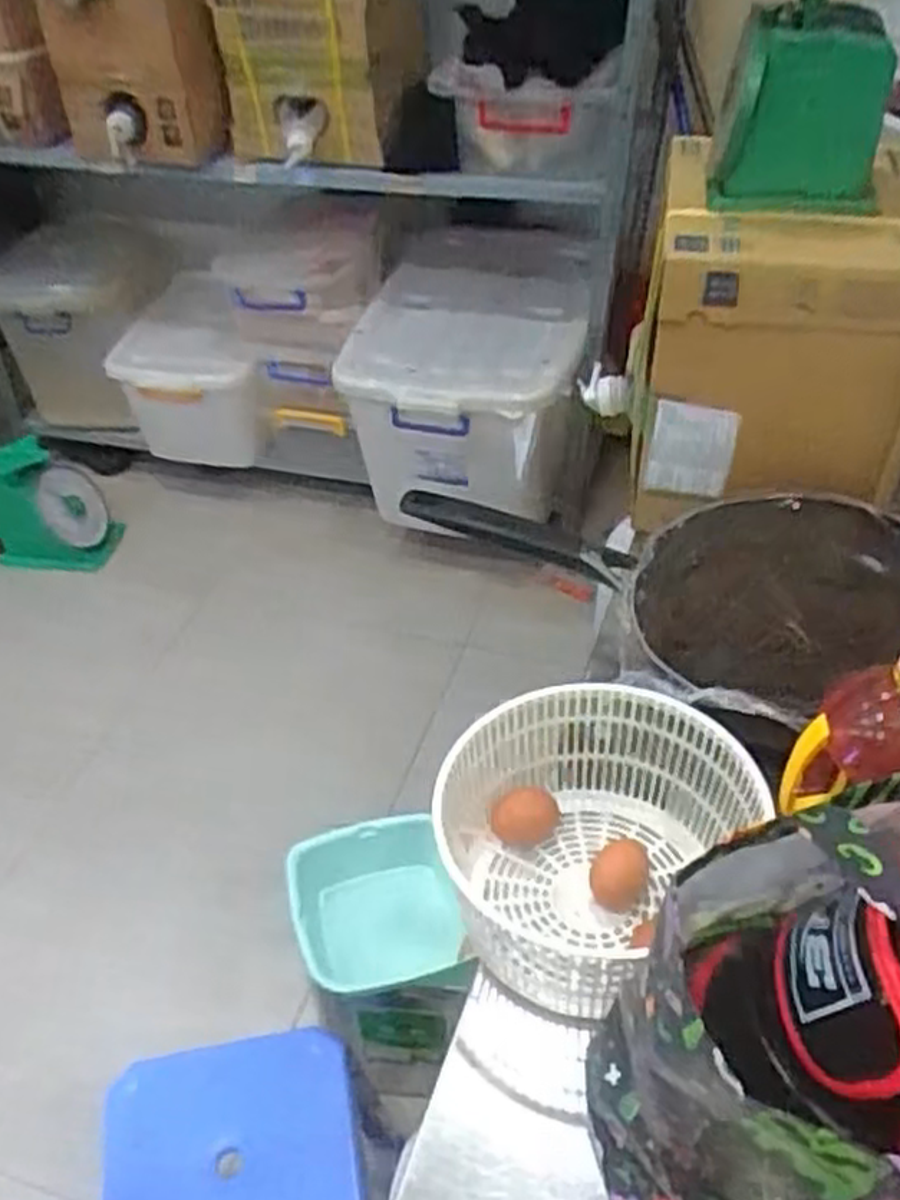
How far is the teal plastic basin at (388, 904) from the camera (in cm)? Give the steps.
Edge pixels: (350, 825), (396, 988)
True span: about 21.0 cm
Span in pixels = sqrt((396 - 350)^2 + (988 - 825)^2) = 169 px
Focal length: about 1010 px
Depth = focal length * true span / span in pixels = 1010 * 21.0 / 169 = 125.5 cm
